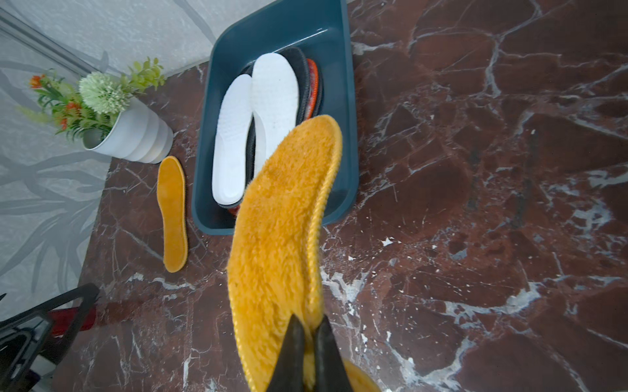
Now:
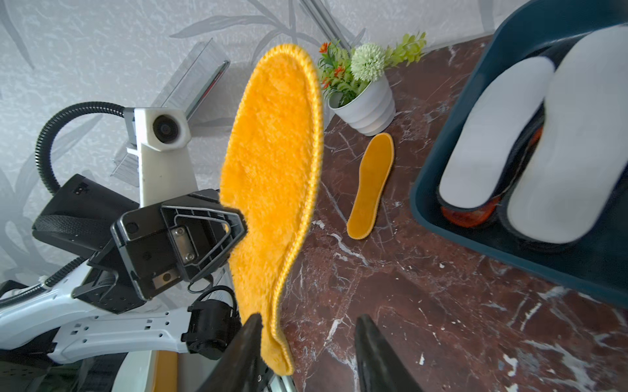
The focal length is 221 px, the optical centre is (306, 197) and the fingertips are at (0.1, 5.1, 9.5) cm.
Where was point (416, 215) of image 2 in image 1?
[200, 227]
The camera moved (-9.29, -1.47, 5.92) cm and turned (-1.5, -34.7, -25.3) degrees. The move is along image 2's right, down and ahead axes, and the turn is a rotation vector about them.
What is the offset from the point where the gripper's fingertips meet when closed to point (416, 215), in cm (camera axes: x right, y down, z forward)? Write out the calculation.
In image 1: (200, 227)
Lens distortion: small
With the camera's turn undone = (200, 227) rotated by (1.5, 34.7, 25.3) degrees = (336, 203)
Disparity in x = 336 - 416 = -80 px
Pixels from centre = 336 - 306 = 30 px
Depth = (focal length · move right - pixels from centre · move ahead) / disparity = (221 · (-9.29) - 30 · 5.92) / (-80) = (-2053.09 - 177.6) / (-80) = -2230.69 / (-80) = 27.9 cm
Right of the camera = (x - centre x) · depth / focal length = (416 - 306) · 27.9 / 221 = 13.9 cm
Down from the camera = (y - centre y) · depth / focal length = (215 - 197) · 27.9 / 221 = 2.3 cm
Offset = (right, down, depth) - fingertips = (13.9, 2.3, 27.9) - (0.1, 5.1, 9.5) = (13.8, -2.8, 18.4) cm
Would closing now pinch that exact spot? no
